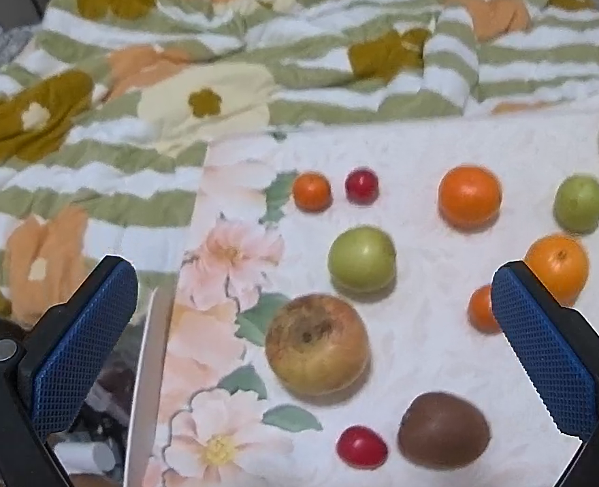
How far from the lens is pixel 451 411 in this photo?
0.821 ft

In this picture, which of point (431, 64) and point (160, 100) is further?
point (160, 100)

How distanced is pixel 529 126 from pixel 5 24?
157.4cm

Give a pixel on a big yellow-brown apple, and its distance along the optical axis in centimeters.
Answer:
[318, 344], 27.0 centimeters

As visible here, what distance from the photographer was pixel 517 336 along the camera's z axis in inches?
3.71

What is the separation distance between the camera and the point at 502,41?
81.8cm

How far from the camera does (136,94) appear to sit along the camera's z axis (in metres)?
0.778

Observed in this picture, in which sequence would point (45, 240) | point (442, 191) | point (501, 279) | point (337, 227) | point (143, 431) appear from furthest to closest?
point (45, 240) → point (337, 227) → point (442, 191) → point (143, 431) → point (501, 279)

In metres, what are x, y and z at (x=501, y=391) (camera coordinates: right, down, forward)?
(0.149, 0.123, 0.283)

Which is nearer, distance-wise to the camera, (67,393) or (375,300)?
(67,393)

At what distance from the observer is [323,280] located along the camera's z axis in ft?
1.180

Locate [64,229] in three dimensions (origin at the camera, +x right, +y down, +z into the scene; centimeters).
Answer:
(-41.2, -0.3, 65.8)

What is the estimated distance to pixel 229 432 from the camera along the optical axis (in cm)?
29.6

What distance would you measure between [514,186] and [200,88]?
61.6 centimetres

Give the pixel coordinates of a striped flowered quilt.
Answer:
[252,79]

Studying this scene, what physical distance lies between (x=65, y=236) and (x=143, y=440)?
0.497 meters

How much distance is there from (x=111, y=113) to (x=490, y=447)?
2.792ft

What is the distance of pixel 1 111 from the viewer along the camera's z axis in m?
0.735

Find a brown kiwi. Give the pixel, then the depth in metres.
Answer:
(444, 430), 0.242 metres

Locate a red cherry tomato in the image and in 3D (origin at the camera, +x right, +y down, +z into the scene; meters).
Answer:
(361, 447), at (0.039, 0.141, 0.259)

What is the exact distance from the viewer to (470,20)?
79.4 centimetres
